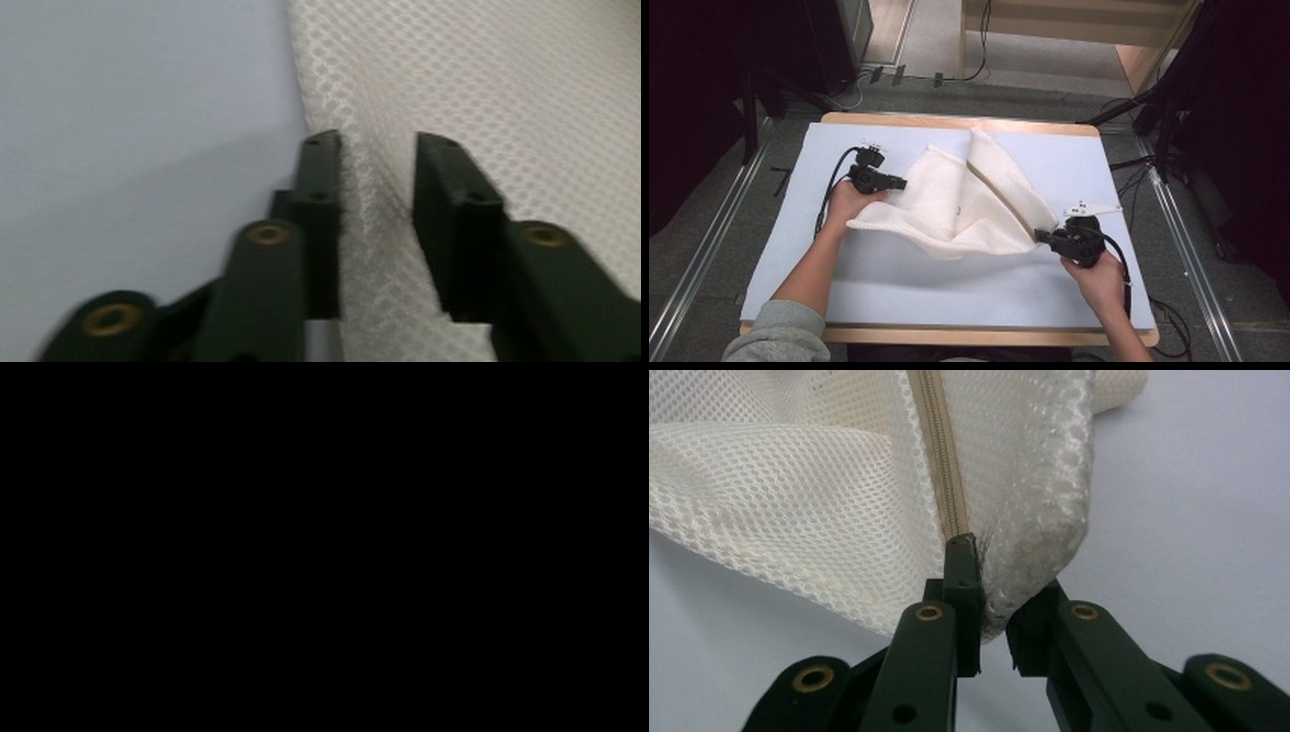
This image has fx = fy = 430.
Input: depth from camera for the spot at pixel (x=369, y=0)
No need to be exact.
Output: The camera is 6 inches from the spot at pixel (x=369, y=0).
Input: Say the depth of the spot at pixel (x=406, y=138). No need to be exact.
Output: 6 inches.
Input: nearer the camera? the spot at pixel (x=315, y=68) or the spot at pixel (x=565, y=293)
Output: The spot at pixel (x=565, y=293), I think.
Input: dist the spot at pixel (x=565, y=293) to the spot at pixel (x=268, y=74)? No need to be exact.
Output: 4 inches
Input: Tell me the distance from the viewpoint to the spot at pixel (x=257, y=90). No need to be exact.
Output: Maybe 6 inches.
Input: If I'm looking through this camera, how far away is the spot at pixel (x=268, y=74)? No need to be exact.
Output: The depth is 6 inches.
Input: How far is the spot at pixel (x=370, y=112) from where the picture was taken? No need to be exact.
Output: 6 inches.
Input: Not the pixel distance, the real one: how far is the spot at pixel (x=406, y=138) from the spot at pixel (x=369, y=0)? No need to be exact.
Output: Roughly 2 inches.
